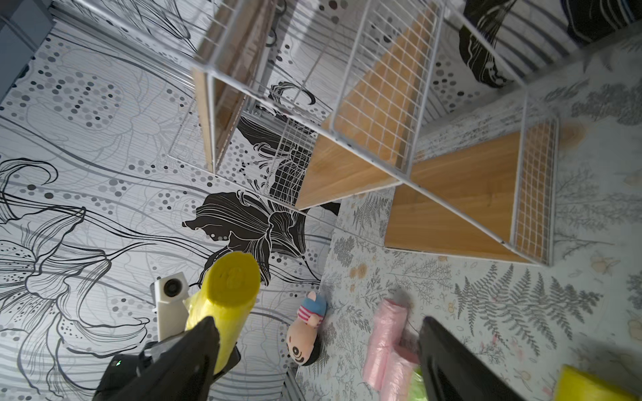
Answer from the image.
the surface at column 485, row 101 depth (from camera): 440 millimeters
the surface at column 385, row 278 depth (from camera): 508 millimeters
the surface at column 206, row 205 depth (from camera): 709 millimeters
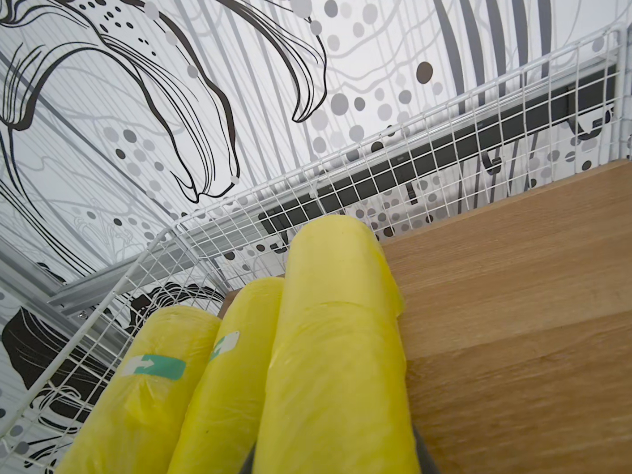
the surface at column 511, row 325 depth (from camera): 131 millimeters
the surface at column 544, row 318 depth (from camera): 127 millimeters
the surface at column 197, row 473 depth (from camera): 97 millimeters
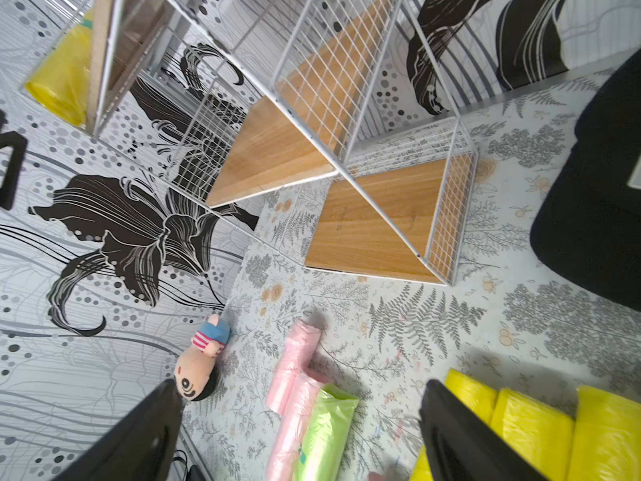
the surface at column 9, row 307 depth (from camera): 500 millimeters
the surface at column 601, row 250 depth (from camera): 271 millimeters
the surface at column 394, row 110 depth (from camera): 554 millimeters
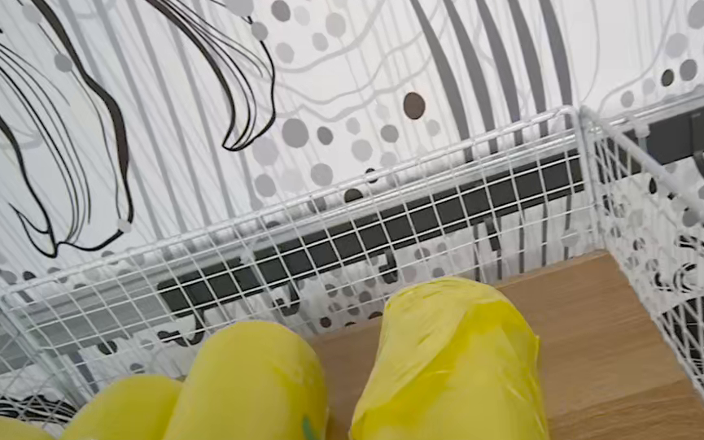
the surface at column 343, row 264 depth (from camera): 417 millimeters
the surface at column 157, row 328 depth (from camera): 457 millimeters
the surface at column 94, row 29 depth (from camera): 364 millimeters
